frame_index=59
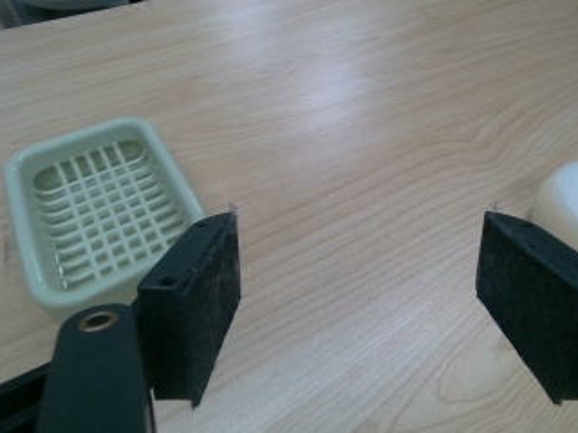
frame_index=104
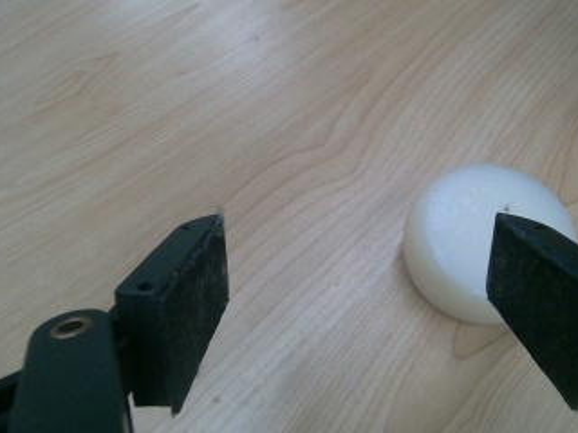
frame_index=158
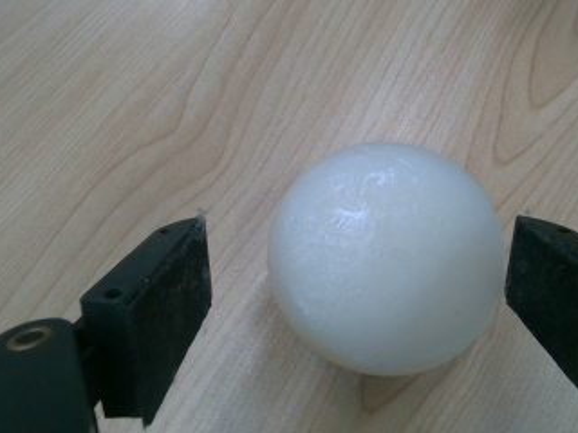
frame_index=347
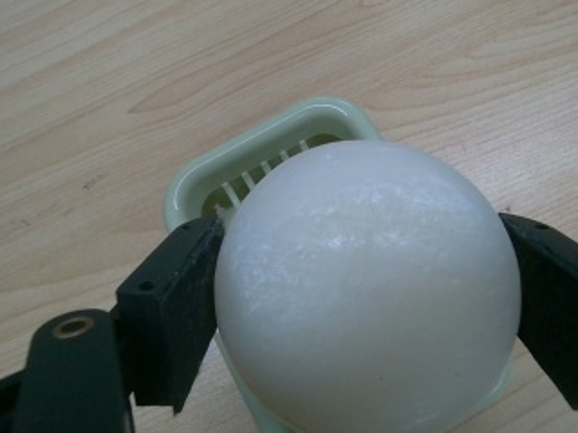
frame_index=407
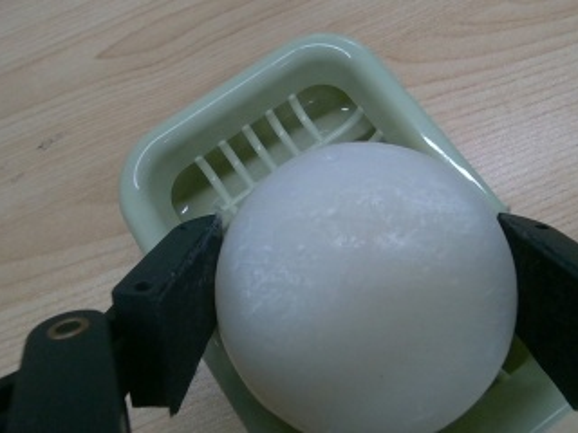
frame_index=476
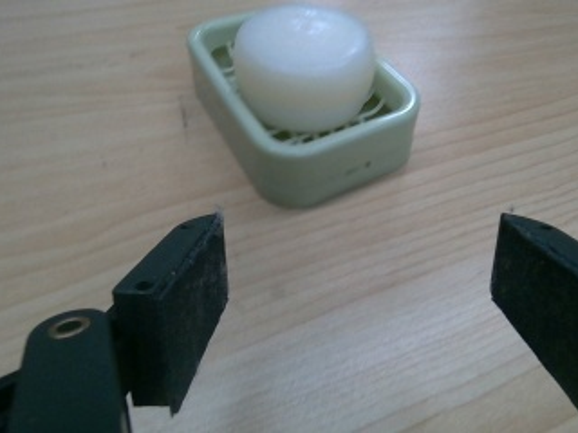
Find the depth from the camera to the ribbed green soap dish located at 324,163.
It's 6.6 inches away.

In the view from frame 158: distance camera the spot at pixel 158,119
It's 6.5 inches away.

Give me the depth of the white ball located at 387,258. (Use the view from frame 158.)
The white ball located at 387,258 sits about 3.9 inches away.

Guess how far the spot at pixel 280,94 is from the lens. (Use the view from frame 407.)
It's roughly 4.7 inches from the lens.

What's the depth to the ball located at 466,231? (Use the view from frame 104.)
About 5.8 inches from the camera.

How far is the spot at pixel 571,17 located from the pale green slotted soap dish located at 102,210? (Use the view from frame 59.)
That's roughly 19.6 inches.

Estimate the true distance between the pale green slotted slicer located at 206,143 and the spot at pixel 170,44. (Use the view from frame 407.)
Straight line: 2.5 inches.

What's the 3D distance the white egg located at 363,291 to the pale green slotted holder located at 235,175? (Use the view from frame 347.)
My estimate is 3.9 inches.

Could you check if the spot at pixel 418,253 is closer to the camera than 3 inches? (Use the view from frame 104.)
No.

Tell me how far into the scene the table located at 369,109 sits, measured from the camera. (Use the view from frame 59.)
Roughly 12.2 inches.

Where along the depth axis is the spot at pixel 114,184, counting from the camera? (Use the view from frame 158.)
6.3 inches or so.

